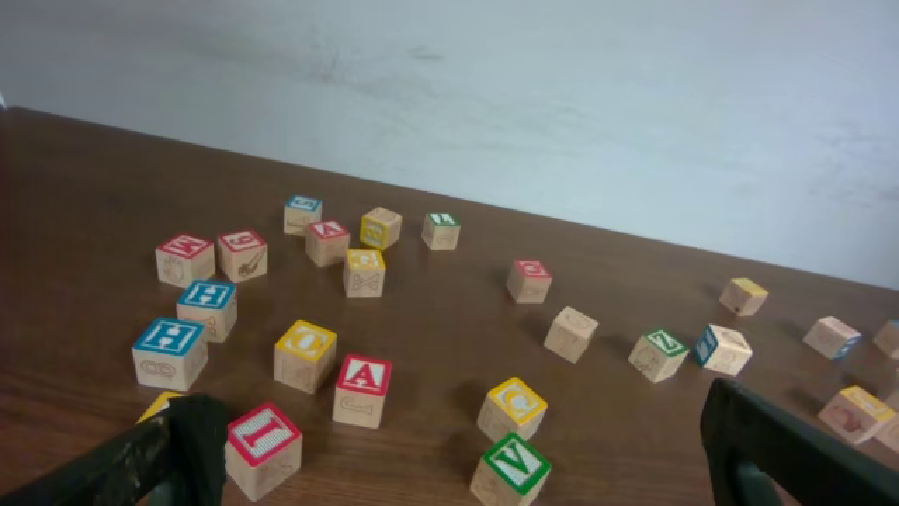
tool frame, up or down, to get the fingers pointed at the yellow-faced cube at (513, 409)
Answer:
Down
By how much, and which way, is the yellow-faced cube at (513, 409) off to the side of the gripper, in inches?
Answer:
Right 1.6in
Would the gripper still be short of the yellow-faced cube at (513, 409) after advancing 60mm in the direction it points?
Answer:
Yes
